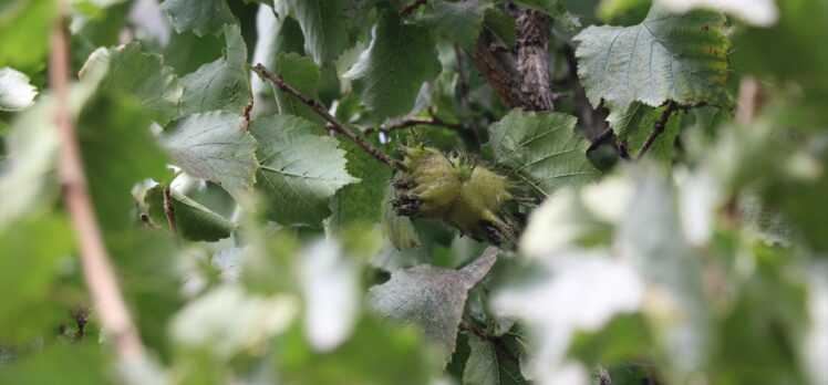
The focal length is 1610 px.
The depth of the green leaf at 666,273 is 0.479m.
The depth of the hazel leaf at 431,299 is 0.775m.
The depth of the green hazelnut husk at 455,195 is 0.791m.
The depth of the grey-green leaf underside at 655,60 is 0.800m.
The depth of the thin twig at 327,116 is 0.860m.
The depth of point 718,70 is 0.794m.
